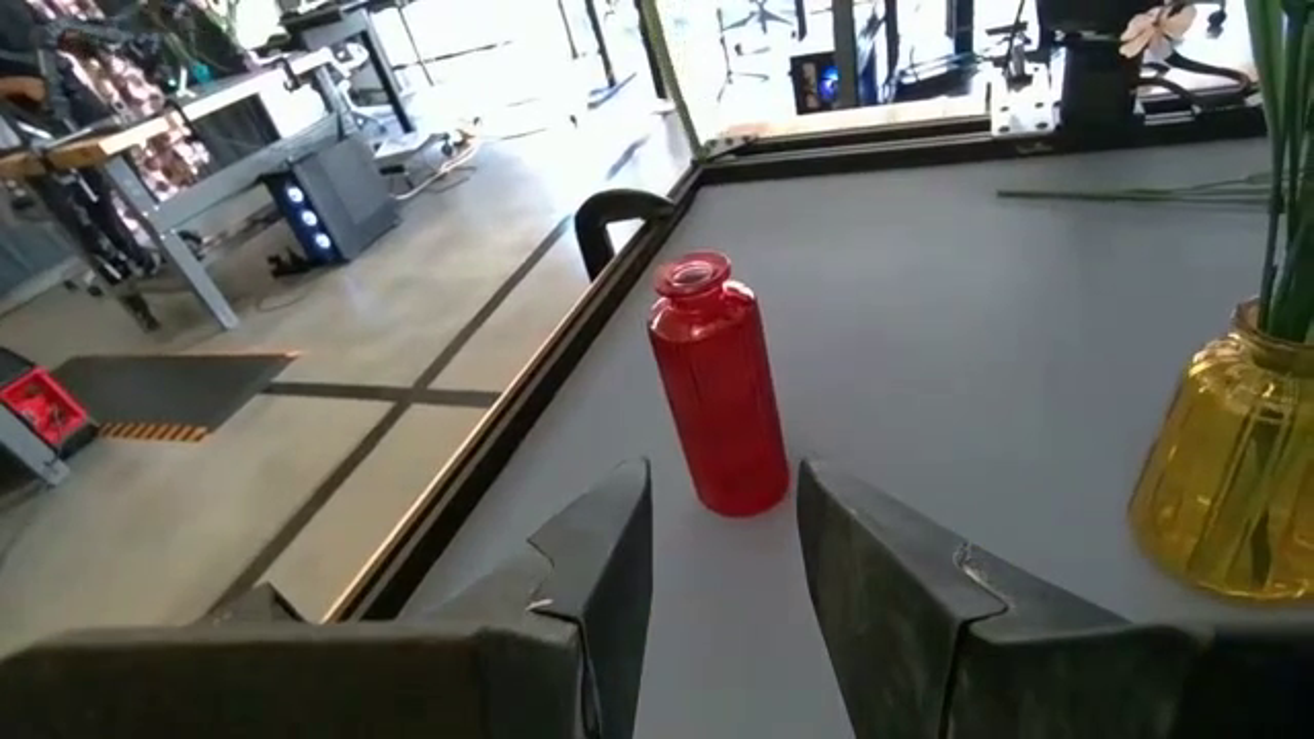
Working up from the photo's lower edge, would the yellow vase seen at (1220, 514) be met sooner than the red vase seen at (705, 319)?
yes
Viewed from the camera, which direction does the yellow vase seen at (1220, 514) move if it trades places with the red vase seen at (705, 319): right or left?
left
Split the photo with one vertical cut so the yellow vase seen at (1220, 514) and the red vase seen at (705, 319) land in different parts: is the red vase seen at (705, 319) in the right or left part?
left
